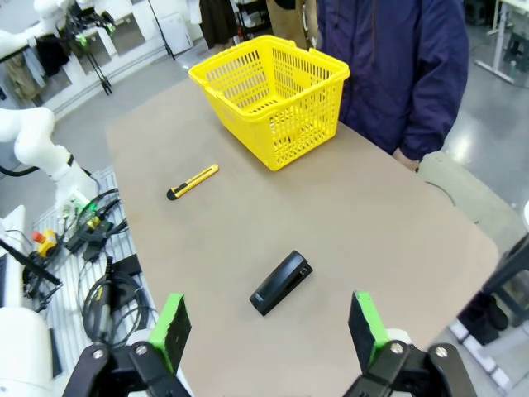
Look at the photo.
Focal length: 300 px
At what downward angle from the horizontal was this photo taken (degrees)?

49

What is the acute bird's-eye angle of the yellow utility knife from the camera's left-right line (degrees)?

33

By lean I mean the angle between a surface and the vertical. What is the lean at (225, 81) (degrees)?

6

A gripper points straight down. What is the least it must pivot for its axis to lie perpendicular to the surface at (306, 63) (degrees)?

87

